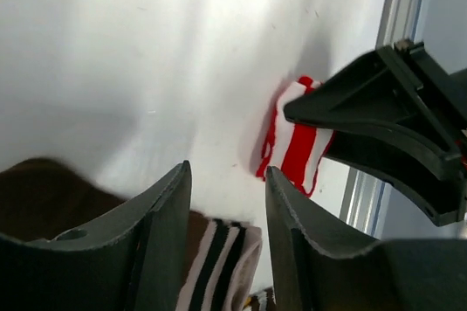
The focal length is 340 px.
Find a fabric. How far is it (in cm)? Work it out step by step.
Pixel: (293, 147)
Endpoints: (270, 122), (329, 144)
Size in pixels = √((329 - 270)² + (144 - 122)²) = 63 px
True size ≈ 4.7 cm
Depth = focal length × true size / size in pixels = 340 × 4.7 / 63 = 25.4 cm
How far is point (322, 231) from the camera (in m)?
0.08
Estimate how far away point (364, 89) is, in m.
0.23
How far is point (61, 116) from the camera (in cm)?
16.6
